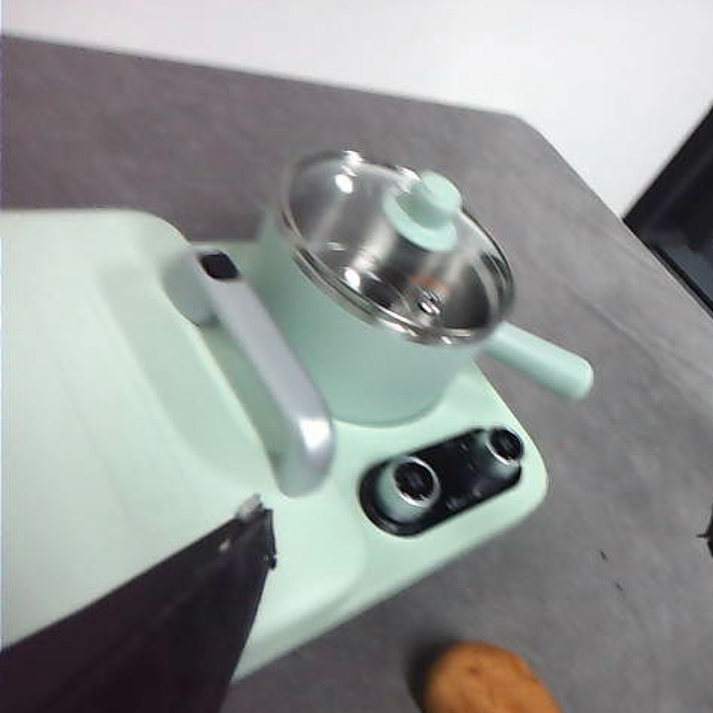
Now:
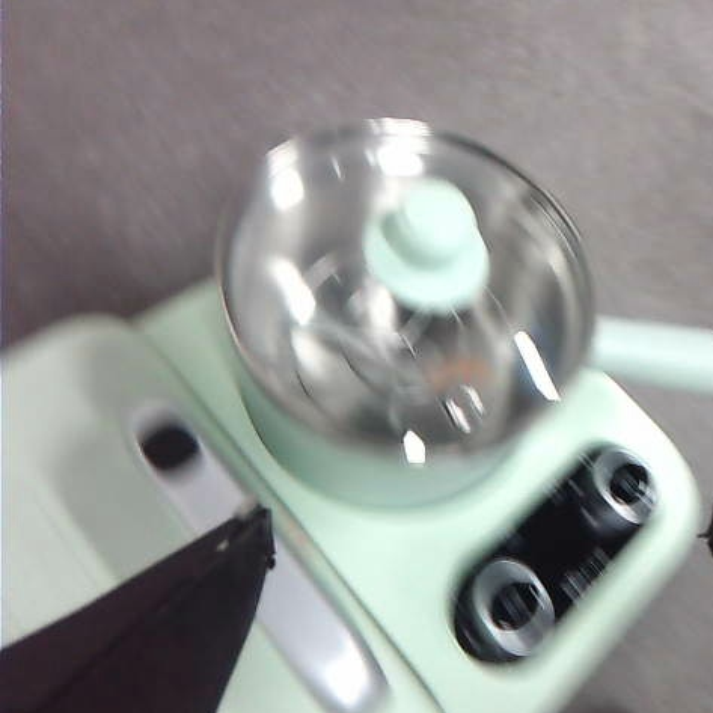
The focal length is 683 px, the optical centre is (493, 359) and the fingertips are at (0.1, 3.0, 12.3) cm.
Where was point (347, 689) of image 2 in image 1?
[313, 435]
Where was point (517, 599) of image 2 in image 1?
[419, 481]
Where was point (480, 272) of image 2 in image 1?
[452, 242]
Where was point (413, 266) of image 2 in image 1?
[413, 220]
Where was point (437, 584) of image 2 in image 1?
[353, 467]
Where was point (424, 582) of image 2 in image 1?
[343, 462]
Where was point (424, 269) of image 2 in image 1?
[419, 224]
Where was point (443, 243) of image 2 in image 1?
[442, 205]
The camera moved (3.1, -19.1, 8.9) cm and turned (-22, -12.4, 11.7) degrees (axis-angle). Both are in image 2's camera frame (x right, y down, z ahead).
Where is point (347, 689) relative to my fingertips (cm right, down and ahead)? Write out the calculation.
Same point in image 1: (313, 435)
Lens distortion: small
Without the rotation = (313, 435) rotated by (22, 12.4, -11.7) degrees = (455, 190)
Shift in y = 190 − 689 = -499 px
Pixels from centre = 190 − 359 = -169 px
Depth = (focal length × move down − pixels from centre × move ahead) / shift = (683 × (-19.1) − (-169) × 8.9) / (-499) = (-13045.3 − (-1504.1)) / (-499) = -11541.2 / (-499) = 23.1 cm
Right of the camera = (x − centre x) × depth / focal length = (347 − 493) × 23.1 / 683 = -4.9 cm
Down from the camera = (y − centre y) × depth / focal length = (689 − 359) × 23.1 / 683 = 11.2 cm
From the fingertips = (right, down, depth) − fingertips = (-4.9, 11.2, 23.1) − (0.1, 3.0, 12.3) = (-5.0, 8.2, 10.8) cm
Would closing now pinch that exact spot? no
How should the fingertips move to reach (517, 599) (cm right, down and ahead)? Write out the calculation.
Same point in image 1: (419, 481)
Lens distortion: small
Without the rotation = (419, 481) rotated by (22, 12.4, -11.7) degrees = (567, 213)
Shift in y = 213 − 599 = -386 px
Pixels from centre = 213 − 359 = -146 px
Depth = (focal length × move down − pixels from centre × move ahead) / shift = (683 × (-19.1) − (-146) × 8.9) / (-386) = (-13045.3 − (-1299.4)) / (-386) = -11745.9 / (-386) = 30.4 cm
Right of the camera = (x − centre x) × depth / focal length = (517 − 493) × 30.4 / 683 = 1.1 cm
Down from the camera = (y − centre y) × depth / focal length = (599 − 359) × 30.4 / 683 = 10.7 cm
From the fingertips = (right, down, depth) − fingertips = (1.1, 10.7, 30.4) − (0.1, 3.0, 12.3) = (1.0, 7.7, 18.1) cm
Would closing now pinch that exact spot? no
